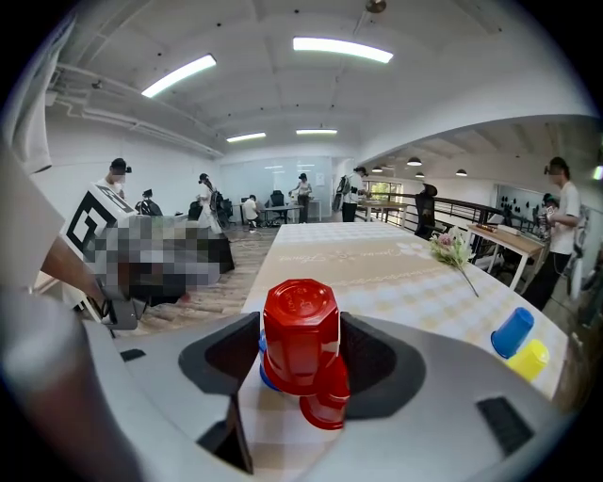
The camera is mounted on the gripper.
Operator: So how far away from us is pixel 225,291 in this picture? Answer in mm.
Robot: about 1458 millimeters
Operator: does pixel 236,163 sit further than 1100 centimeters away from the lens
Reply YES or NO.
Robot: NO
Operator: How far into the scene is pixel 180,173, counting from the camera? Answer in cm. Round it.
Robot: about 290 centimeters
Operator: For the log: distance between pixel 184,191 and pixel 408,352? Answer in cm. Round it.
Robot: about 468 centimeters
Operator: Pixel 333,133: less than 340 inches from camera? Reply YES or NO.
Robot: YES
